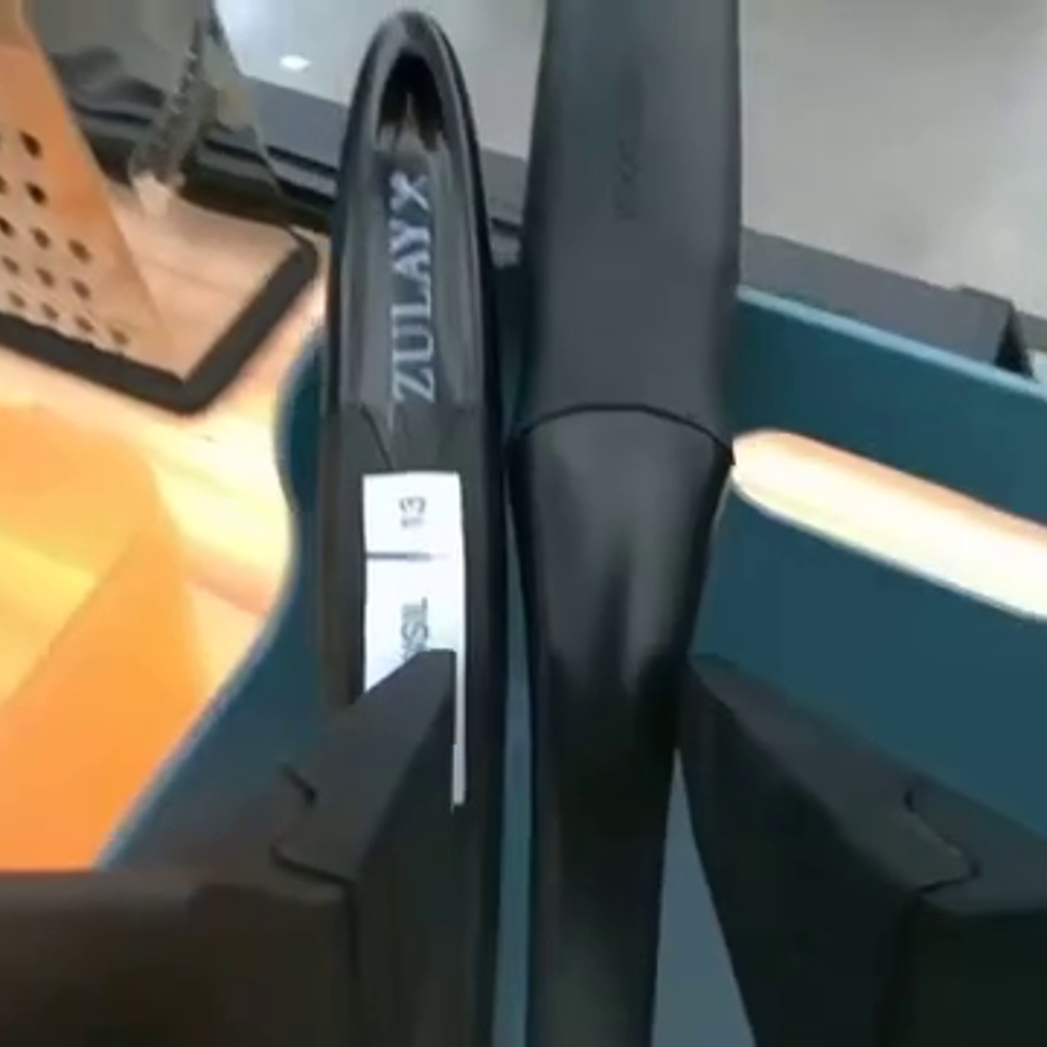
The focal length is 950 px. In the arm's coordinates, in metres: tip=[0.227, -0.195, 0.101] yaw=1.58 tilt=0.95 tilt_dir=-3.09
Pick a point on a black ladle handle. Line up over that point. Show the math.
Black ladle handle: at (623, 324)
Where the gripper would land: (582, 689)
Offset right in the picture ≈ 0.006 m
Offset up in the picture ≈ 0.039 m
Picture right, in the arm's axes = (cos(yaw), sin(yaw)) = (cos(1.58), sin(1.58)) = (-0.009, 1.000)
Picture up, in the arm's axes = (-sin(yaw), cos(yaw)) = (-1.000, -0.009)
Move = offset right × picture right + offset up × picture up = 0.006 × (-0.009, 1.000) + 0.039 × (-1.000, -0.009) = (-0.039, 0.006) m
New position = tip + move = (0.227, -0.195) + (-0.039, 0.006) = (0.188, -0.189) m
Length of the move = √((-0.039)² + 0.006²) = 0.039 m
Lined up before moving (within 0.02 m)? 0.039 ≥ 0.02, so no
